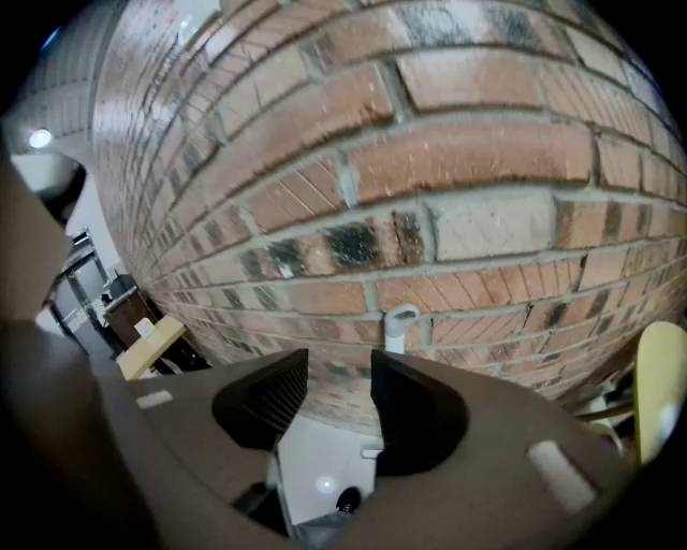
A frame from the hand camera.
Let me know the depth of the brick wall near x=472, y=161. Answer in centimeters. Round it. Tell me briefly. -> Close to 8cm.
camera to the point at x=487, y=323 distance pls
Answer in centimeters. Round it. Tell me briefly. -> Somewhere near 14cm.
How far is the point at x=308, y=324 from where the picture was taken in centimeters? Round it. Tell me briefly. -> Around 23cm.
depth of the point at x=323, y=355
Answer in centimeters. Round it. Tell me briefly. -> 27cm.
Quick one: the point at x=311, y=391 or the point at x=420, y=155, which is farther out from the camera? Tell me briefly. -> It's the point at x=311, y=391.
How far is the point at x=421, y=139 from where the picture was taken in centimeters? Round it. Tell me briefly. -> 9cm, roughly.
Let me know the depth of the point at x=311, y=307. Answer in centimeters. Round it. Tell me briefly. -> About 21cm.
